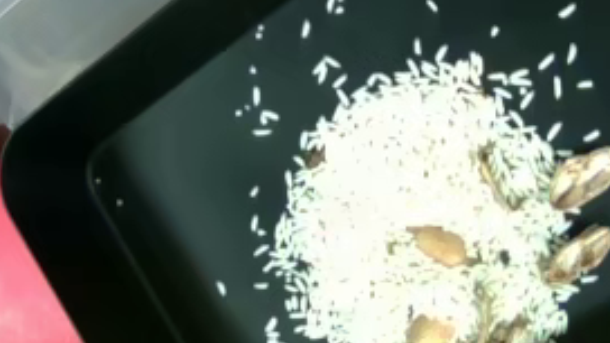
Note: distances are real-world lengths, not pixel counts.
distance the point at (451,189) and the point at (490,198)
Looks like 0.013 meters.

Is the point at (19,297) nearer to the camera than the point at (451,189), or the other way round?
The point at (451,189), by the look of it.

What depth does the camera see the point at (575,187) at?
It's 0.235 meters away.

